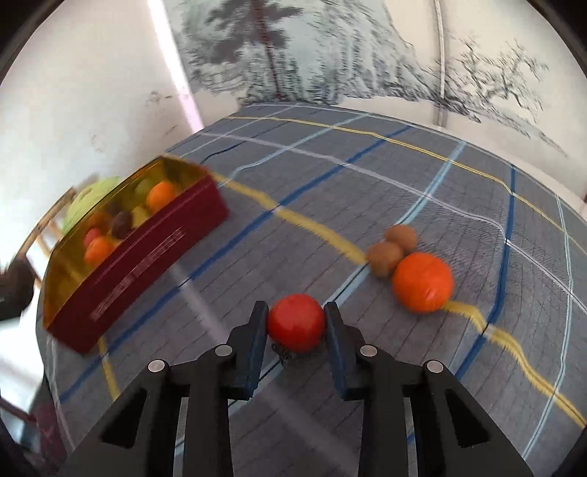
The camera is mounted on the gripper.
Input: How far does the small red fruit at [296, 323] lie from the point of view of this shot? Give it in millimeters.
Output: Approx. 102 mm.
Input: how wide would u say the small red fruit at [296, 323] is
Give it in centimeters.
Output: Approx. 2.9 cm.
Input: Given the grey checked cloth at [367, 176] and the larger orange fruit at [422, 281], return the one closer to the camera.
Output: The larger orange fruit.
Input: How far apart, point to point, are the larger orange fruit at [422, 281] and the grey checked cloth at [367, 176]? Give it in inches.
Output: Approx. 6.2 in.
